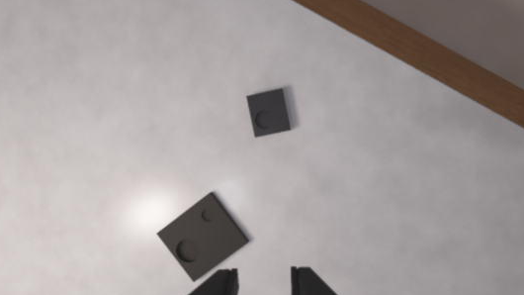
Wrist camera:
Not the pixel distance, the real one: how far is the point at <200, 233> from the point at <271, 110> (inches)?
About 8.7 in
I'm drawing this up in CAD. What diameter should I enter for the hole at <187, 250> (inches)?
About 1.5 in
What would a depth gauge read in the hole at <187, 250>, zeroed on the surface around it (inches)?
About 0.3 in
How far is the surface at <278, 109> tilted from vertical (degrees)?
About 90°
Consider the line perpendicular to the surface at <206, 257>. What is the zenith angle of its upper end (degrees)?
About 0°
